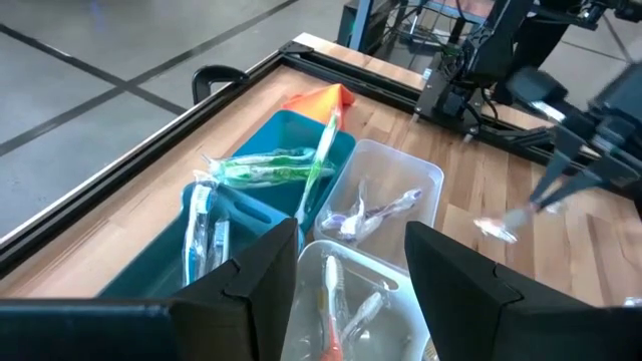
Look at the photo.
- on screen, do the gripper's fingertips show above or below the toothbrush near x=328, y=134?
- below
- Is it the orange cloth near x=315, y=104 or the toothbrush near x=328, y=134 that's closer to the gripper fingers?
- the toothbrush
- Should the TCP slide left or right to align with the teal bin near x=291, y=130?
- left
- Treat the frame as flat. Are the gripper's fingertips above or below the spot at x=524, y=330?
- above
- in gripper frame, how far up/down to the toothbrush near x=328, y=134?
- 3.6 cm down
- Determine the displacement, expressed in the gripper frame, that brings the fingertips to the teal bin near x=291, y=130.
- 6.0 cm left, then 3.9 cm down, then 39.7 cm forward
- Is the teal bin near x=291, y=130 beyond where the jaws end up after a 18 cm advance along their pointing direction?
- yep
